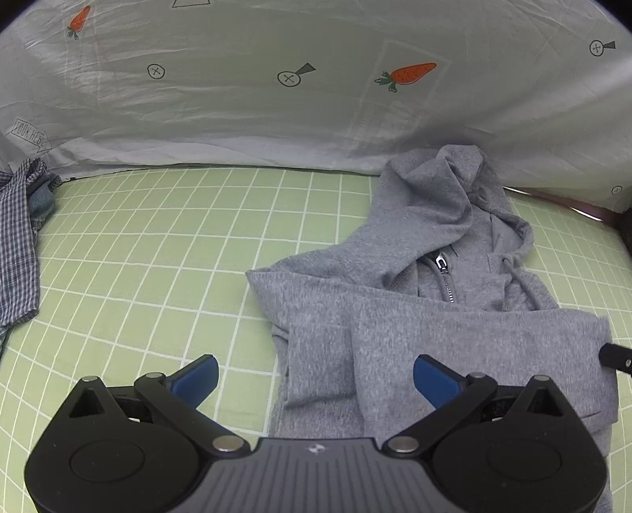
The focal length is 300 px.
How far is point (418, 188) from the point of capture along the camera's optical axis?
325 millimetres

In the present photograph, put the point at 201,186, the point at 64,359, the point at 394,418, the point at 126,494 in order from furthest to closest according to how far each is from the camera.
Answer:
1. the point at 201,186
2. the point at 64,359
3. the point at 394,418
4. the point at 126,494

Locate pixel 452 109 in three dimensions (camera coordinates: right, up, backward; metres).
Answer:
(0.174, 0.192, -0.316)

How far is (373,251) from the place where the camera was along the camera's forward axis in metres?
0.26

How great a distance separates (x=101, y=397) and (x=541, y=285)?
1.133ft

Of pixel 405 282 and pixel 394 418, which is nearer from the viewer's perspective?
pixel 394 418

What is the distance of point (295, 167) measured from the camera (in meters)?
0.40

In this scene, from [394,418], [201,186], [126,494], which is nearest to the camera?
[126,494]

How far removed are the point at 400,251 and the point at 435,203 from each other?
0.10 m

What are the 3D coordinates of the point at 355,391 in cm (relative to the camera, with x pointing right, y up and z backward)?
(2.7, -9.1, -18.4)

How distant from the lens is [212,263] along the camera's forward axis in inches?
11.11

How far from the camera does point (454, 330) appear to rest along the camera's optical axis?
0.21m

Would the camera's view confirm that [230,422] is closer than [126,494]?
No

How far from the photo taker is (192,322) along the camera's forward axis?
237mm

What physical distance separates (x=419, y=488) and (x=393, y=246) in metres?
0.23

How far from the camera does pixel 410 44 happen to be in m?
0.25

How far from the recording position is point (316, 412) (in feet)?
0.57

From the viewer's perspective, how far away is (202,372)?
0.11 metres

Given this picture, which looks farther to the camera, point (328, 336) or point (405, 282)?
point (405, 282)

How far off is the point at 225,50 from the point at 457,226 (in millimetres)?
342

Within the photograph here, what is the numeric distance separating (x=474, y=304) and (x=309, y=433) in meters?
0.18

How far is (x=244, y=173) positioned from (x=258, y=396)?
0.30 metres

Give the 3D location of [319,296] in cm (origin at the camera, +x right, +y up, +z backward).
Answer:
(0.2, -2.9, -21.5)
